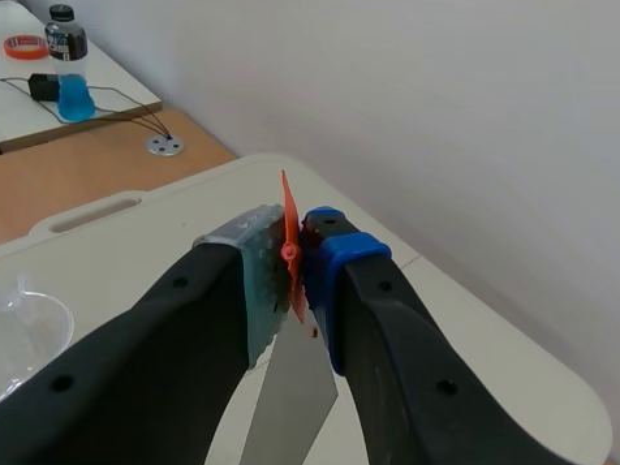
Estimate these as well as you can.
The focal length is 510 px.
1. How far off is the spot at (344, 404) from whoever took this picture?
About 18.3 inches
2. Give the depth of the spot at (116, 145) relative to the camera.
About 40.9 inches
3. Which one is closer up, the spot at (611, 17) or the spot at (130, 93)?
The spot at (611, 17)
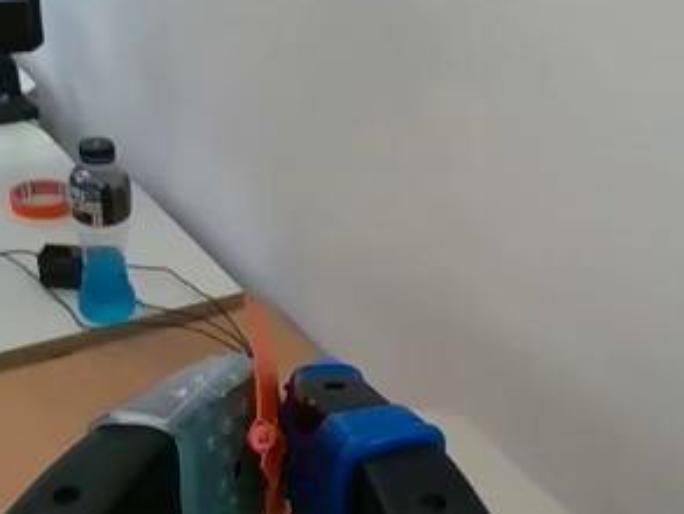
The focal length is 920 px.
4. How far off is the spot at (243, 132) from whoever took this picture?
About 45.9 inches
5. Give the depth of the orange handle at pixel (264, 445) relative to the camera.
About 4.8 inches
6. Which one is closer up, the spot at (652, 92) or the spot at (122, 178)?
The spot at (652, 92)
